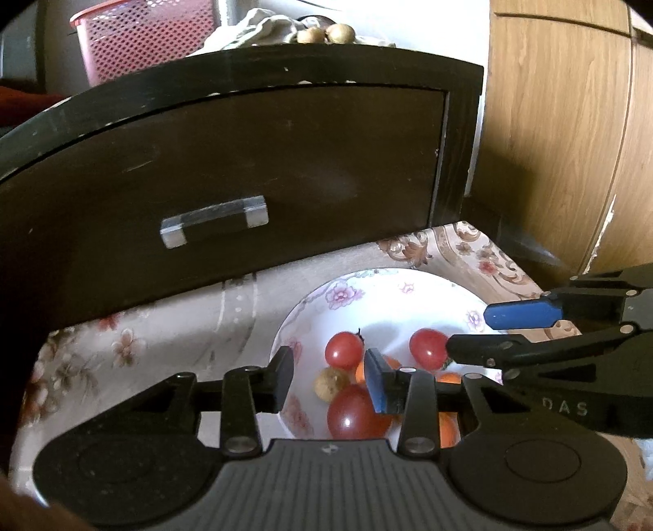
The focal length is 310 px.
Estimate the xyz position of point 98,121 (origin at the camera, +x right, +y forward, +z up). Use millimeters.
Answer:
(-160, 142, 111)

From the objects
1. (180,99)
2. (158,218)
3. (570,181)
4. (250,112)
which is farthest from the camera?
(570,181)

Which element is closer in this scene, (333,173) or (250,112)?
(250,112)

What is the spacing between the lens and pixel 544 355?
0.327ft

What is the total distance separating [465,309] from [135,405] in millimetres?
225

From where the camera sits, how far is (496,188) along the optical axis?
27.40 inches

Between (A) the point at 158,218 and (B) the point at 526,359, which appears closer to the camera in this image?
(B) the point at 526,359

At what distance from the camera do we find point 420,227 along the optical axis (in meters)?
0.313

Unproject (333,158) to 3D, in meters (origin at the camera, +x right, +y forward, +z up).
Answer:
(0.004, 0.233, 0.101)

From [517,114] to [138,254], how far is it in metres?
0.791

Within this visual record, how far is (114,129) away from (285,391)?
0.673 ft

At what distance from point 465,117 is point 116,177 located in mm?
308

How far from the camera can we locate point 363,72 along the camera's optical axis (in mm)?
189

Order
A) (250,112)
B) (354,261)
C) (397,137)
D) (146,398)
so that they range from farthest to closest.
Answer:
(354,261) > (397,137) > (250,112) > (146,398)

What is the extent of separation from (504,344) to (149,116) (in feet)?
0.829

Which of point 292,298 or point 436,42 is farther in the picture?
point 436,42

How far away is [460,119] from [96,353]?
0.408m

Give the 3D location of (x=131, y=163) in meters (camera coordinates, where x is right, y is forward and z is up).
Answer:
(-0.143, 0.174, 0.086)

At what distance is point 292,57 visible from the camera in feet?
0.548

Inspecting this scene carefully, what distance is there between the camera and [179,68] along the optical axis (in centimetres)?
14.5

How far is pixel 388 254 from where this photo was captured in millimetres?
293

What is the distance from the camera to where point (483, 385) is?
0.084 m

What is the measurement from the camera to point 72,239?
0.184 meters
